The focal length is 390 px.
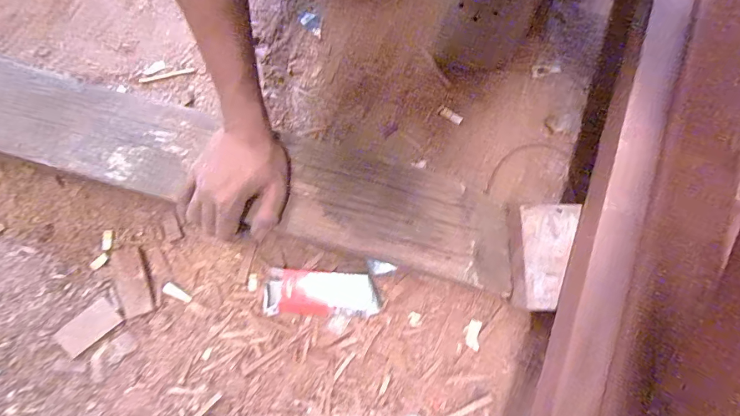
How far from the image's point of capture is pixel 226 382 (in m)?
0.462

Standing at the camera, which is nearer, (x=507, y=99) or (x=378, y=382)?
(x=378, y=382)

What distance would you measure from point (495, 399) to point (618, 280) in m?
0.198

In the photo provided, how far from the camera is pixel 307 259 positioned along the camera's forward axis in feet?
1.577

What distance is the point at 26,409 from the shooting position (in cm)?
45.1

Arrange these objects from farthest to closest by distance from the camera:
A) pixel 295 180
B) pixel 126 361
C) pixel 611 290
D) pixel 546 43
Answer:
1. pixel 546 43
2. pixel 126 361
3. pixel 295 180
4. pixel 611 290

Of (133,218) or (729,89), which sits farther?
(133,218)

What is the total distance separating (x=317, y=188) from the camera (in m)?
0.424

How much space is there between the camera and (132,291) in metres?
0.478

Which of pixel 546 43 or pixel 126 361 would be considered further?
pixel 546 43

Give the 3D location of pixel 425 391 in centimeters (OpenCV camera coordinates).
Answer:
(6.5, 21.5, 45.2)

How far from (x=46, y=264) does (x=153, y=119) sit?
23.4 centimetres

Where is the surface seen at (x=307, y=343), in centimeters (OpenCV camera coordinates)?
(-7.6, 16.3, 46.6)

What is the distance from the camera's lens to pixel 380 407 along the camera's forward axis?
44.7cm

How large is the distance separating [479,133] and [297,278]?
0.970 ft

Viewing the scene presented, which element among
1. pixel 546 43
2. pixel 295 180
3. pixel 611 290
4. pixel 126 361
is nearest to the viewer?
pixel 611 290

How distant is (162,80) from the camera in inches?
21.11

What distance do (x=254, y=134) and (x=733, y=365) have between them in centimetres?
43.6

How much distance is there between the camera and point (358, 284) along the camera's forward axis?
45.4 centimetres

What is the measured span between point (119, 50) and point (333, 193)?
40.1 cm

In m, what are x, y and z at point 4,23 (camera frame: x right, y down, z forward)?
(-0.534, -0.270, 0.564)

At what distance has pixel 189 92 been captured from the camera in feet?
1.740

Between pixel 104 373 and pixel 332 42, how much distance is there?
0.510 meters
